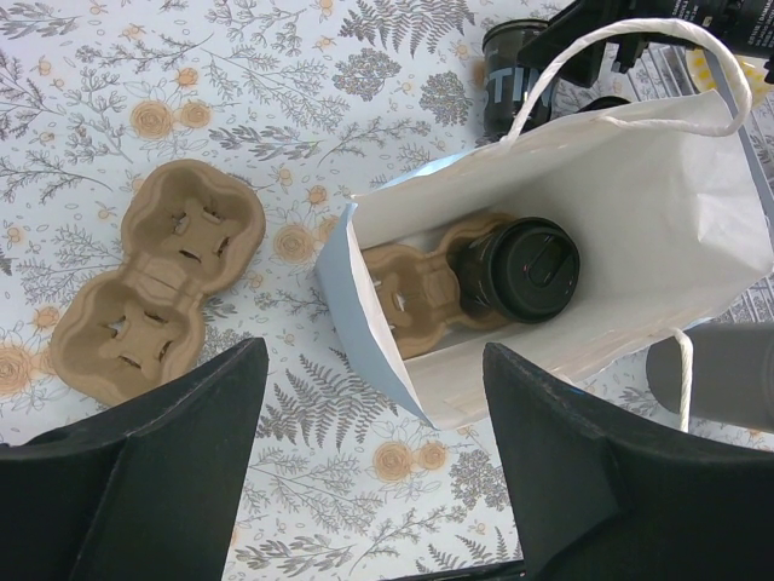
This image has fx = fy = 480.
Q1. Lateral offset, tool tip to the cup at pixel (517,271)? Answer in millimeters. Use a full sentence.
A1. Relative to the jaws, the side-to-side position of the cup at pixel (517,271) is 111 millimeters right.

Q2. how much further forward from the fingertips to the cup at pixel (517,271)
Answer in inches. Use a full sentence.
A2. To be level with the cup at pixel (517,271), the gripper must still advance 6.8 inches.

